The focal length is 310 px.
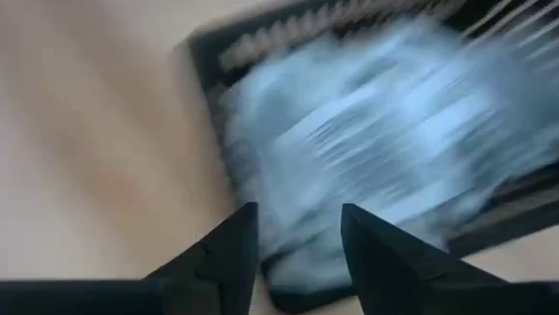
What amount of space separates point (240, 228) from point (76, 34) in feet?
0.564

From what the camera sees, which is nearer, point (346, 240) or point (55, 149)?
point (346, 240)

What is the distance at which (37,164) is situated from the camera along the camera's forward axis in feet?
0.551

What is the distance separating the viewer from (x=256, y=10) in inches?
7.15

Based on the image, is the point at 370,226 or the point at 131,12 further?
the point at 131,12

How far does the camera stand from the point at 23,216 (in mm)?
163

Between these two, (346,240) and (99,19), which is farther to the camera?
(99,19)

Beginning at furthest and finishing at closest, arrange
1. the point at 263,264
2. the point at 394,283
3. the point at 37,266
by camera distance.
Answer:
1. the point at 37,266
2. the point at 263,264
3. the point at 394,283

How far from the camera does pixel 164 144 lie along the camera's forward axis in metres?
0.169

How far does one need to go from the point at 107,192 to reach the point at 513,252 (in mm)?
212

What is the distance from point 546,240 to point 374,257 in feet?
0.453

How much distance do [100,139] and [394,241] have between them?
16.0cm

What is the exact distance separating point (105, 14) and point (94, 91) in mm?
48

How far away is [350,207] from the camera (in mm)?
103

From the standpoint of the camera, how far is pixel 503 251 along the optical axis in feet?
0.521

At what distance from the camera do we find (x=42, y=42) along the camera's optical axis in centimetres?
18.0

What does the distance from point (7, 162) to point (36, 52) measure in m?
0.065

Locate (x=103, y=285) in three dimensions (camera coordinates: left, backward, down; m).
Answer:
(0.020, -0.034, 0.014)

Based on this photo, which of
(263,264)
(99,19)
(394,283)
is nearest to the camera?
(394,283)

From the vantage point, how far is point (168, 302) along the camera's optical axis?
0.036 m

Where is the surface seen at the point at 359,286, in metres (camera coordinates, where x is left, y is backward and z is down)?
(-0.023, -0.090, 0.037)

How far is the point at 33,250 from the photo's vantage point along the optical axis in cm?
16.0

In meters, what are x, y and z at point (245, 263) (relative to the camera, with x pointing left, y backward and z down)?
(0.009, -0.080, 0.027)
